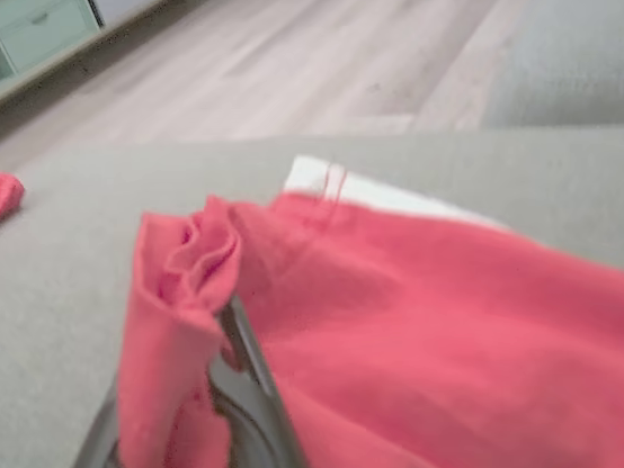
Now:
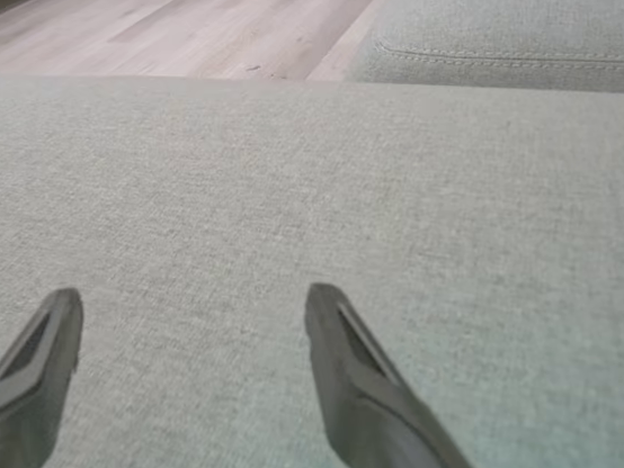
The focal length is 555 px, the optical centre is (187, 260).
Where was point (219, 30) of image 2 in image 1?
[333, 52]
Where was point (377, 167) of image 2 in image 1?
[559, 249]
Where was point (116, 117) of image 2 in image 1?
[264, 195]
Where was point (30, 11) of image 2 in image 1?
[146, 56]
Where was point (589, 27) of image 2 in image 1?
out of view
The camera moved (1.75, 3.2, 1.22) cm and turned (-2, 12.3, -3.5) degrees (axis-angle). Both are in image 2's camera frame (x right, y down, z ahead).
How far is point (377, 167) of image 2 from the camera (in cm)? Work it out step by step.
Same point in image 1: (559, 249)
Lens distortion: small
Corrected for the turn = (559, 249) rotated by (2, -12.3, 3.5) degrees = (407, 249)
Disparity in y = 249 − 167 = 82 px
Pixels from centre = 249 − 260 = -11 px
Depth = (focal length × move down − pixels from centre × move ahead) / disparity = (555 × 3.2 − (-11) × 1.22) / 82 = (1776 − (-13.42)) / 82 = 1789.42 / 82 = 21.8 cm
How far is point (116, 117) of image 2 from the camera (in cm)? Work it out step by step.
Same point in image 1: (264, 195)
Lens distortion: small
Corrected for the turn = (264, 195) rotated by (2, -12.3, 3.5) degrees = (149, 177)
Disparity in y = 177 − 117 = 60 px
Pixels from centre = 177 − 260 = -83 px
Depth = (focal length × move down − pixels from centre × move ahead) / disparity = (555 × 3.2 − (-83) × 1.22) / 60 = (1776 − (-101.26)) / 60 = 1877.26 / 60 = 31.3 cm
